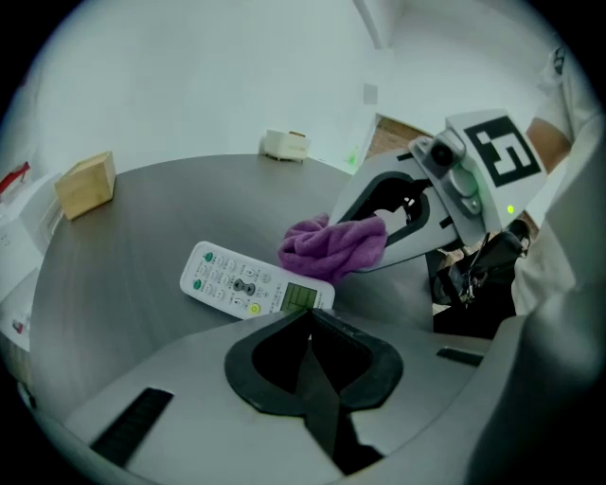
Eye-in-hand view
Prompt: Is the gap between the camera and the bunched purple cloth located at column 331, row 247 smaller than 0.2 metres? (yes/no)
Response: Yes

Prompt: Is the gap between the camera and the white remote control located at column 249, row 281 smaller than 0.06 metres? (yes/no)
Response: No

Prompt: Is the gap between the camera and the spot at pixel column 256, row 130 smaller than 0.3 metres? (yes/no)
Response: No

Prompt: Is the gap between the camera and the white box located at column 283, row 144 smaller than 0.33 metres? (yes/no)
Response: No

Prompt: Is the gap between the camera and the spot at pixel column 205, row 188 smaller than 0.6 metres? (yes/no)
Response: Yes

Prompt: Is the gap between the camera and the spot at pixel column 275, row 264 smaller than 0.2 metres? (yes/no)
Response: Yes

